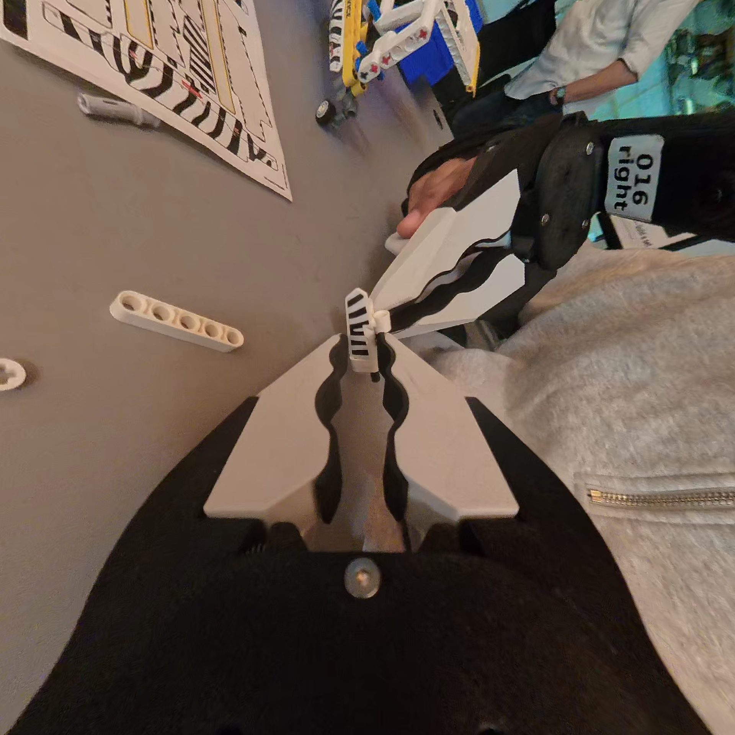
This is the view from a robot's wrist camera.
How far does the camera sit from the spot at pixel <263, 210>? 0.16 metres
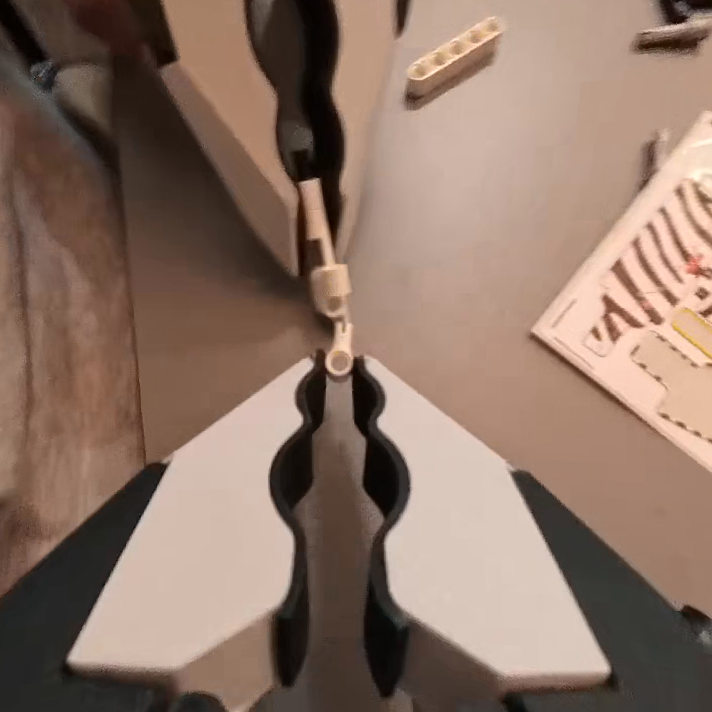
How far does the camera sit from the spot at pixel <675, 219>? 0.19 metres
